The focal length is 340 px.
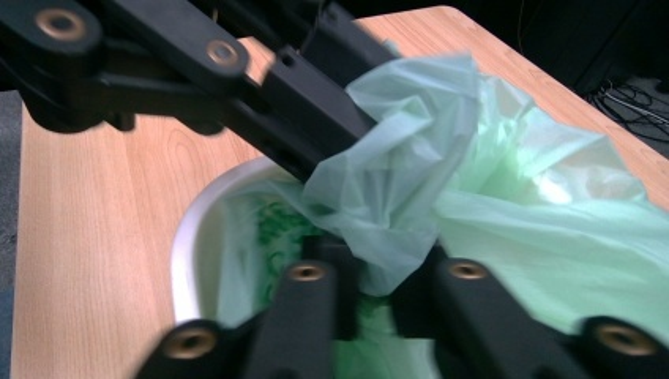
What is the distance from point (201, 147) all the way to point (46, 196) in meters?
0.13

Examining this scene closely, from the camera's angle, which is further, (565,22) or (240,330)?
(565,22)

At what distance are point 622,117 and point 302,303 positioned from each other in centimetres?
193.0

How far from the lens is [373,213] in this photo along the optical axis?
0.271 ft

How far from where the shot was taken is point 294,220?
110 millimetres

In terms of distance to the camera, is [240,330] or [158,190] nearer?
[240,330]

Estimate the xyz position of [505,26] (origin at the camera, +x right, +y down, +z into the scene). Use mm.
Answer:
(677, -643, 1343)

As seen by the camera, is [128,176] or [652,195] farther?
[652,195]

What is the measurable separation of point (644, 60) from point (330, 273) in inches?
83.47

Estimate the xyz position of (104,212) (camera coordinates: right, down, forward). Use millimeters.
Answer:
(-187, 19, 278)

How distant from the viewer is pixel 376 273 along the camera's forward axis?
0.266ft

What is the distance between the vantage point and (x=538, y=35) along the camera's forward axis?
4.378ft

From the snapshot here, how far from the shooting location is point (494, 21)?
4.427 feet

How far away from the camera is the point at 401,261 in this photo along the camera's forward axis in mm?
79

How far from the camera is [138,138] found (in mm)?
330

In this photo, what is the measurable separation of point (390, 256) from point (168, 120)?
0.33 meters

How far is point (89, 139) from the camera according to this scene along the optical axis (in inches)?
12.78

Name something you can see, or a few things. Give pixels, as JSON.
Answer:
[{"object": "bag", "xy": [512, 176]}]
